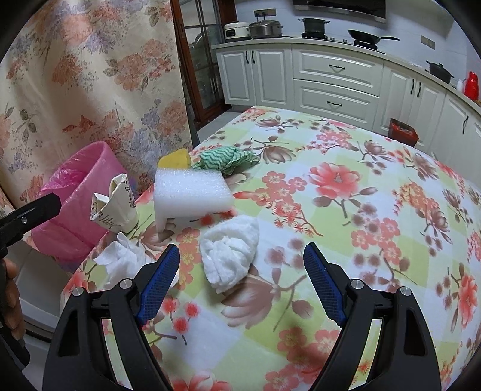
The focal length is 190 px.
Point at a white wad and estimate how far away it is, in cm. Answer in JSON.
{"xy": [229, 255], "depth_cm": 14.3}
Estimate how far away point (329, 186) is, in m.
0.23
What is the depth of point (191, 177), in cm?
20.2
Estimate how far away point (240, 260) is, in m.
0.15
